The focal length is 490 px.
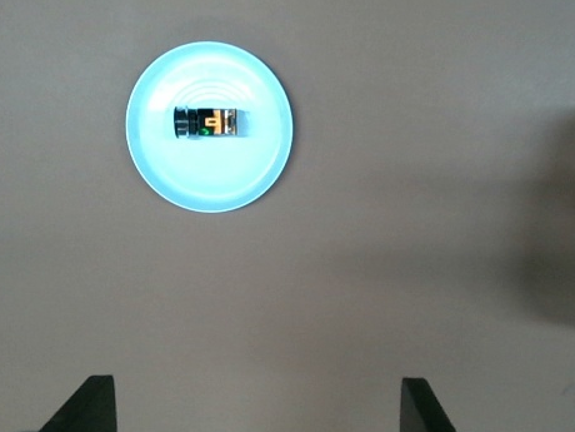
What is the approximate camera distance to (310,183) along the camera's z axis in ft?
1.840

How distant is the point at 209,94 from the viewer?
539 mm

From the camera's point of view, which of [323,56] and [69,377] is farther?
[69,377]

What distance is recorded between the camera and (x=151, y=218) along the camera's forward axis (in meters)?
0.575

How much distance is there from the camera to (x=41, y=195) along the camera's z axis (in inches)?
22.59

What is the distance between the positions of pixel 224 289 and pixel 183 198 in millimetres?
121

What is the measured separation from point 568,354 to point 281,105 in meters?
0.459

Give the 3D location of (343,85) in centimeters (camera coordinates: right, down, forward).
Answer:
(6.2, -14.5, 54.0)

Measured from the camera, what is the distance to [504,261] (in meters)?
0.569

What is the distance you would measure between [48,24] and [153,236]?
0.263 meters

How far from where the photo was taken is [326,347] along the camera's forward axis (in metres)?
0.596

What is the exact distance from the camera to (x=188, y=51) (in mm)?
526

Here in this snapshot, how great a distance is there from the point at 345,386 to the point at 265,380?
3.97 inches

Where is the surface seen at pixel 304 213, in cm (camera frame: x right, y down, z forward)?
(2.0, -0.3, 56.7)

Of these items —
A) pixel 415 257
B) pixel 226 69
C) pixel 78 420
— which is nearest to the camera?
pixel 78 420

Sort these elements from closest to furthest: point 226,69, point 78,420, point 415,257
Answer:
point 78,420 < point 226,69 < point 415,257

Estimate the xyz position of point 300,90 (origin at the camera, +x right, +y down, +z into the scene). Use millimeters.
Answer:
(15, -140, 543)

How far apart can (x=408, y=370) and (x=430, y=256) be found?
0.147m

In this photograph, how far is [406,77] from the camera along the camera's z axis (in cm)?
53.6

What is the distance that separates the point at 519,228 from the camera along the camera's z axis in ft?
1.843

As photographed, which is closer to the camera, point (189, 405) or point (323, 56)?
point (323, 56)

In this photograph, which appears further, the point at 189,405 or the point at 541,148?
the point at 189,405

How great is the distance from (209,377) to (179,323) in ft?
0.262
